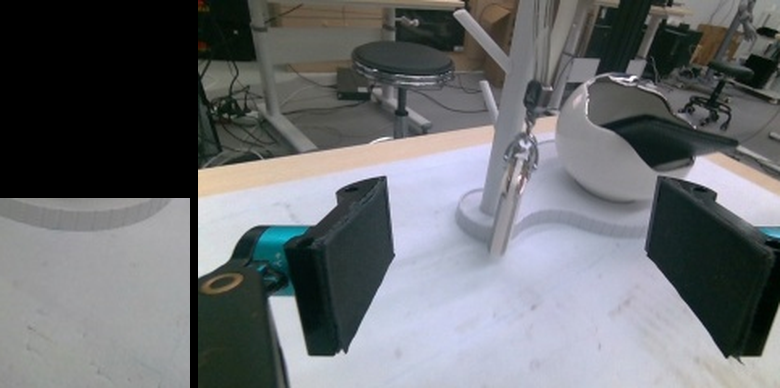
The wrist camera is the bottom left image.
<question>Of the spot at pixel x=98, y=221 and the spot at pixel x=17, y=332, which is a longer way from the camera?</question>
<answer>The spot at pixel x=98, y=221, by depth.</answer>
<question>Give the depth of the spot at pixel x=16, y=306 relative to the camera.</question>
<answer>I'd estimate 19.9 centimetres.</answer>
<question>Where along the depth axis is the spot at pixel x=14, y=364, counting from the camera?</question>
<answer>I'd estimate 17.9 centimetres.</answer>
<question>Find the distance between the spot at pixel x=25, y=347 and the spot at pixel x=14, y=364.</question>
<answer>~1.0 centimetres</answer>
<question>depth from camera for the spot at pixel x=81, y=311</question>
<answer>Close to 20.4 centimetres.</answer>
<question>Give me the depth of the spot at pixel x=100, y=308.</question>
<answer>Somewhere near 20.8 centimetres.</answer>
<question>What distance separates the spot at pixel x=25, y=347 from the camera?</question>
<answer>Its depth is about 18.5 centimetres.</answer>
